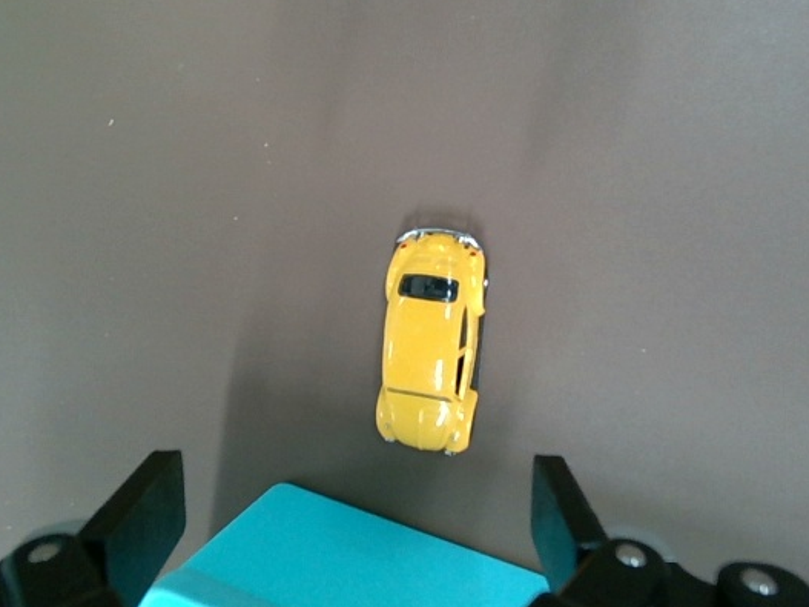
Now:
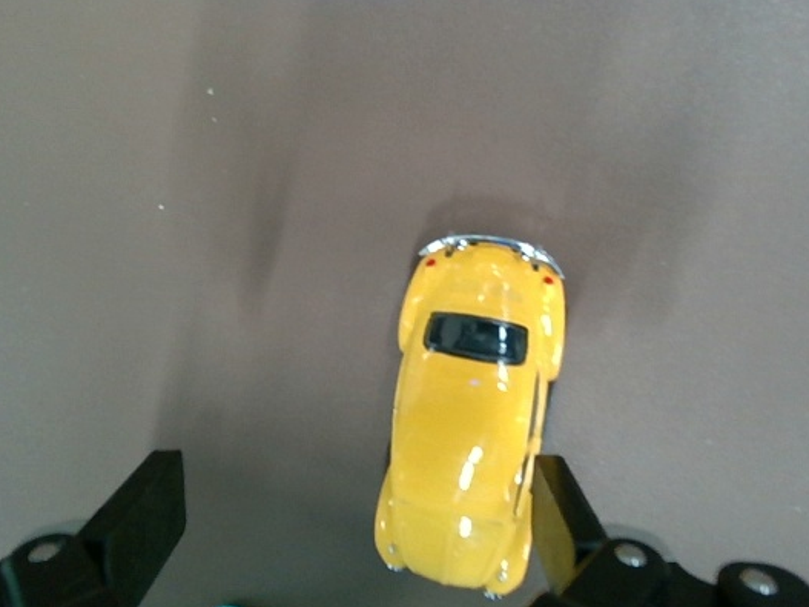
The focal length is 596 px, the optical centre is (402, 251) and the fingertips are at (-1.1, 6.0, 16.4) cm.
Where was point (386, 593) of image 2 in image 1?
[387, 464]
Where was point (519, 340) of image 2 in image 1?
[454, 288]
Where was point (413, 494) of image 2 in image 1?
[397, 389]
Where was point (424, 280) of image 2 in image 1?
[399, 257]
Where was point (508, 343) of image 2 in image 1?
[451, 291]
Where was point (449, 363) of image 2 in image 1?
[414, 304]
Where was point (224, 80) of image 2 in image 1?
[276, 135]
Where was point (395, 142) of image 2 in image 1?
[381, 172]
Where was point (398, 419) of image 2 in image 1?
[386, 343]
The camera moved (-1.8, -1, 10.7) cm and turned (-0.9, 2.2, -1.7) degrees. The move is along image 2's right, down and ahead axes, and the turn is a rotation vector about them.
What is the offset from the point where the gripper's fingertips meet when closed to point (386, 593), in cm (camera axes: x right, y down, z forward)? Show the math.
In image 1: (387, 464)
Lens distortion: small
Corrected for the turn = (387, 464) rotated by (0.9, -2.2, 1.7) degrees = (358, 453)
Shift in y = 453 − 593 = -140 px
Pixels from centre = 453 − 251 = 202 px
Depth = (focal length × move down − pixels from centre × move ahead) / shift = (596 × (-1) − 202 × 10.7) / (-140) = (-596 − 2161.4) / (-140) = -2757.4 / (-140) = 19.7 cm
Right of the camera = (x − centre x) × depth / focal length = (386 − 402) × 19.7 / 596 = -0.5 cm
Down from the camera = (y − centre y) × depth / focal length = (593 − 251) × 19.7 / 596 = 11.3 cm
Offset = (right, down, depth) − fingertips = (-0.5, 11.3, 19.7) − (-1.1, 6.0, 16.4) = (0.6, 5.3, 3.3) cm
Is that point where the fingertips would close? no
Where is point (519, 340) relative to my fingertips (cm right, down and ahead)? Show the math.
In image 1: (454, 288)
Lens distortion: small
Corrected for the turn = (454, 288) rotated by (0.9, -2.2, 1.7) degrees = (430, 280)
Shift in x = 430 − 519 = -89 px
Pixels from centre = 430 − 402 = 28 px
Depth = (focal length × move right − pixels from centre × move ahead) / shift = (596 × (-1.8) − 28 × 10.7) / (-89) = (-1072.8 − 299.6) / (-89) = -1372.4 / (-89) = 15.4 cm
Right of the camera = (x − centre x) × depth / focal length = (519 − 402) × 15.4 / 596 = 3.0 cm
Down from the camera = (y − centre y) × depth / focal length = (340 − 251) × 15.4 / 596 = 2.3 cm
Offset = (right, down, depth) − fingertips = (3.0, 2.3, 15.4) − (-1.1, 6.0, 16.4) = (4.1, -3.7, -1.0) cm
Is that point where the fingertips would close? no
